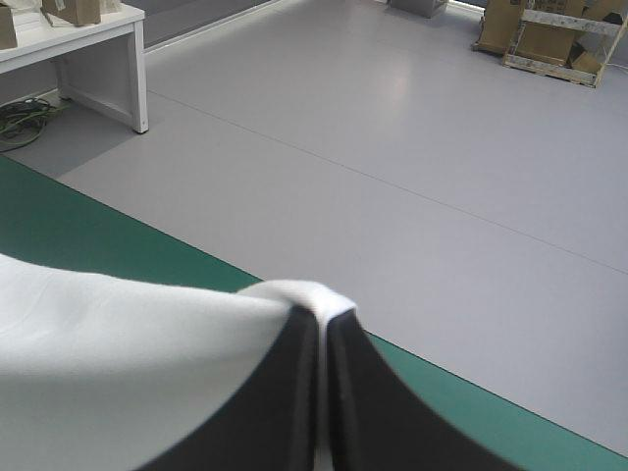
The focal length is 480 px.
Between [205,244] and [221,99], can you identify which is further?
[221,99]

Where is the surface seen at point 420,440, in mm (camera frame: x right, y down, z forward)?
(14, 31, 66)

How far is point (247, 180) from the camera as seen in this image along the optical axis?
2386mm

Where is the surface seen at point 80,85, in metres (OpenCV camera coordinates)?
(-1.297, -0.710, 2.733)

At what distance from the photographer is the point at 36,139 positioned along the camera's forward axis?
7.916 ft

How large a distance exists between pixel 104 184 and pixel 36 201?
1.461m

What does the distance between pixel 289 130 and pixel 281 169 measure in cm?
44.7

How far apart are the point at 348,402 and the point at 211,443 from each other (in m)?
0.023

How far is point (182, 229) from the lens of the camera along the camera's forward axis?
6.660 ft

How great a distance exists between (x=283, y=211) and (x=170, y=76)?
62.77 inches

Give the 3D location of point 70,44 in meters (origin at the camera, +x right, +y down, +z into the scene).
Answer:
(-1.023, -0.709, 2.062)

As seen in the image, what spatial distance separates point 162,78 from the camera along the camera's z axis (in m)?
3.194

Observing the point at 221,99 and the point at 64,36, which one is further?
the point at 221,99

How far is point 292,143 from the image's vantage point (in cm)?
274.1

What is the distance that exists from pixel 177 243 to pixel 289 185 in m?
1.614

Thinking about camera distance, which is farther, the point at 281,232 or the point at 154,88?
the point at 154,88

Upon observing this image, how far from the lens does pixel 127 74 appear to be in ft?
8.232

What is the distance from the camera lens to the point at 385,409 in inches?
2.92

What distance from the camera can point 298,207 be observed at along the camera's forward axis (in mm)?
2258

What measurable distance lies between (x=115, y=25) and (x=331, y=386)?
96.92 inches

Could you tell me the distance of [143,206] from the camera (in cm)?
211.6
